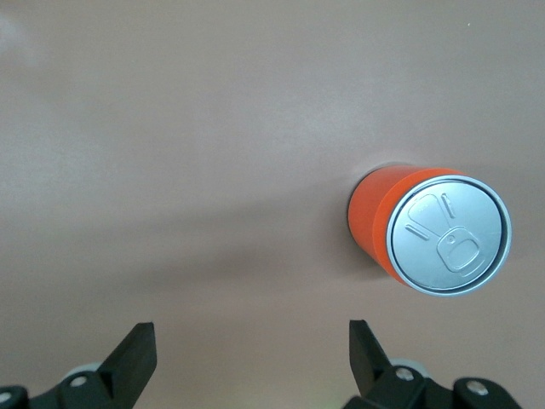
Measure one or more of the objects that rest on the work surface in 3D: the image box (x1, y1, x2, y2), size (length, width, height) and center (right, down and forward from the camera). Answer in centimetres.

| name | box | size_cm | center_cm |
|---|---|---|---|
| orange soda can | [348, 165, 512, 297] | [17.9, 16.1, 20.1] | [23.0, 2.5, 53.2] |

